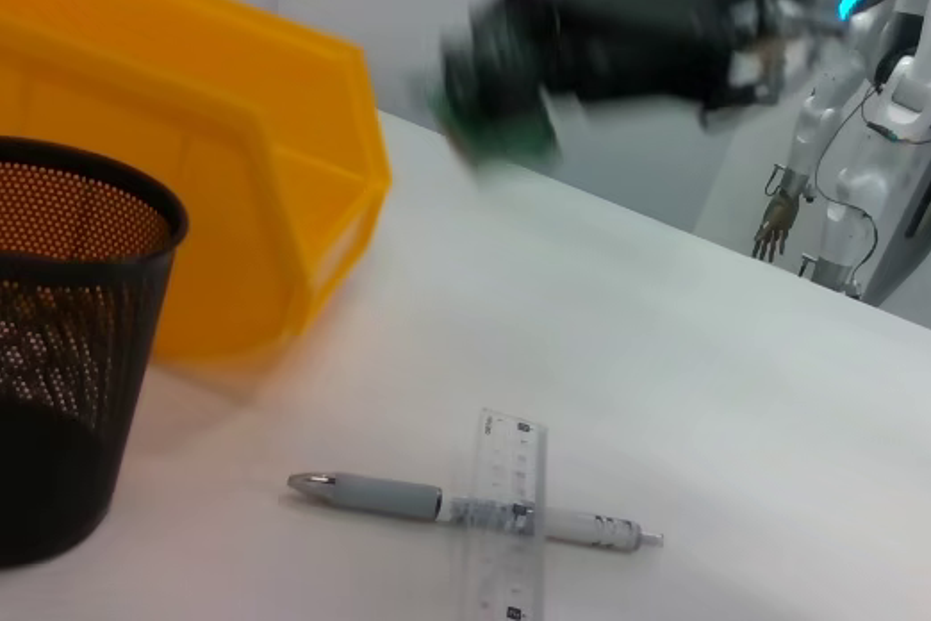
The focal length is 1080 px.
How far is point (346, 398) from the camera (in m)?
0.463
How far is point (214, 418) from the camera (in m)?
0.421
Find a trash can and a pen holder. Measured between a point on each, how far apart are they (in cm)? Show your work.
Trash can: pixel (209, 159), depth ≈ 40.4 cm
Pen holder: pixel (65, 336), depth ≈ 29.8 cm
Gap in the image plane ≈ 5.2 cm
Depth gap = 40.4 − 29.8 = 10.6 cm
Total distance = √(gap in the image plane² + depth gap²) = √(5.2² + 10.6²) = 11.8 cm
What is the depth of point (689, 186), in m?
0.937
